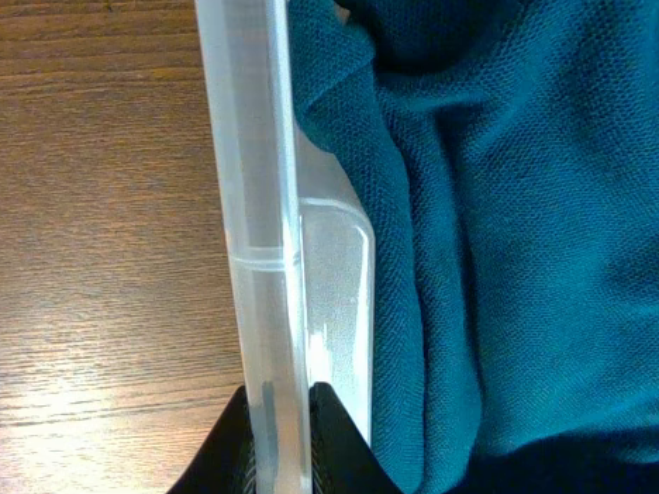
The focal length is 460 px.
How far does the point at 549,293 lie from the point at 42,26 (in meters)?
0.231

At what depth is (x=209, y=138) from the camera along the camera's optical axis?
0.603 ft

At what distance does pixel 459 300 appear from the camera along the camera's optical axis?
0.210 meters

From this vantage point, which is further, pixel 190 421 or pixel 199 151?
pixel 190 421

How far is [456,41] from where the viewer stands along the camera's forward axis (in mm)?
176

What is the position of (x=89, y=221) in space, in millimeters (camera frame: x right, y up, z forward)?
(-105, 11, 191)

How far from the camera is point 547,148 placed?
7.40 inches

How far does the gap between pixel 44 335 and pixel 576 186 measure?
0.249 metres

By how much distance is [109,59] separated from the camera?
0.167 metres

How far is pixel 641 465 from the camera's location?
0.838ft

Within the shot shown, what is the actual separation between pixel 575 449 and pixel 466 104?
19.7cm

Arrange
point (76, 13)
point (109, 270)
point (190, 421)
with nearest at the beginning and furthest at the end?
point (76, 13) → point (109, 270) → point (190, 421)

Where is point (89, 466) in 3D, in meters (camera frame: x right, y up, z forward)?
(-0.137, -0.125, 0.248)

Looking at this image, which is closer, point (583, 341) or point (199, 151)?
point (199, 151)

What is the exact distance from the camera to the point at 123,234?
19.5 centimetres

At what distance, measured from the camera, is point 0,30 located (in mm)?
157

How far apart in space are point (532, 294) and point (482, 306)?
2.1 cm

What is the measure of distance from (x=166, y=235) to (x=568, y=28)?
0.580 feet

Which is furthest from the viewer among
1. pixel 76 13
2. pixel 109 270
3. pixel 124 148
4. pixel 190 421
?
pixel 190 421

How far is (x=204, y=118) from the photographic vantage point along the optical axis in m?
0.180

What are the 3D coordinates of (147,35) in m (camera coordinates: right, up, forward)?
(-0.068, 0.079, 0.165)

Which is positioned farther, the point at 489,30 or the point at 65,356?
the point at 65,356

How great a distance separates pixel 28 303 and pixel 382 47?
193 millimetres
